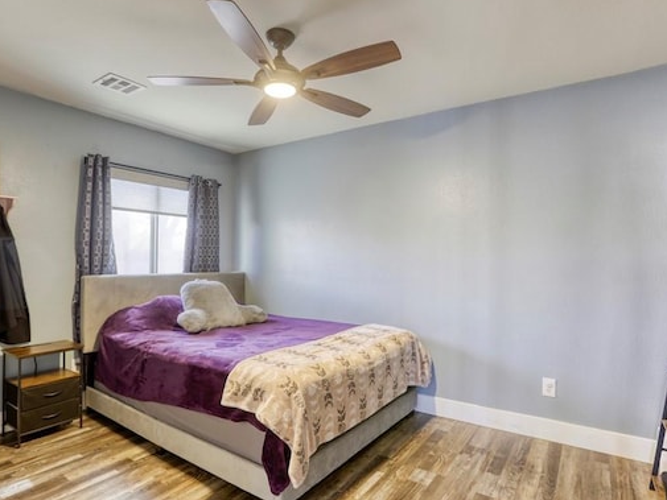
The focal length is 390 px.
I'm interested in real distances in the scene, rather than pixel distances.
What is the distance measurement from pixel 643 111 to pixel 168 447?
12.6 feet

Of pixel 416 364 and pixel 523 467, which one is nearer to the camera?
pixel 523 467

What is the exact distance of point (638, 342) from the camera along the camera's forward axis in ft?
8.19

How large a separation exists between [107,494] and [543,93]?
3.88 metres

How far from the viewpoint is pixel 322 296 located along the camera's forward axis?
13.3 ft

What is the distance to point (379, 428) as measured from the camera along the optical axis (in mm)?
2725

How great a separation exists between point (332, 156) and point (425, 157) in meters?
1.04

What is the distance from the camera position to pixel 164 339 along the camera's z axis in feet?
9.49

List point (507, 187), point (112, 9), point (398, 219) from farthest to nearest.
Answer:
point (398, 219)
point (507, 187)
point (112, 9)

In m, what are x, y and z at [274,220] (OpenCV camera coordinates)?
(-0.67, -0.33, 4.48)

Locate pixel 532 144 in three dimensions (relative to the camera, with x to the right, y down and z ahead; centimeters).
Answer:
(152, -80, 291)

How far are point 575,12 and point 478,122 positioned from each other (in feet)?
3.87

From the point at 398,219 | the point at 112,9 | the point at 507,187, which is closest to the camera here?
the point at 112,9

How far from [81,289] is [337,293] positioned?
7.38ft

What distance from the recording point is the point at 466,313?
10.3ft

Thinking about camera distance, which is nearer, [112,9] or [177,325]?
[112,9]

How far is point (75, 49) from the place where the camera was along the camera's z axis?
2456mm

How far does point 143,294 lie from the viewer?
3698 millimetres

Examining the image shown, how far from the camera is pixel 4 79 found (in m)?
2.92

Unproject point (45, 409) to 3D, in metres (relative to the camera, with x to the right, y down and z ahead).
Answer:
(-2.07, 1.15, 2.85)

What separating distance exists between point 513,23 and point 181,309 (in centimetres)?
325

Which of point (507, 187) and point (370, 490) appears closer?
point (370, 490)

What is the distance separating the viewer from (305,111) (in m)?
3.40
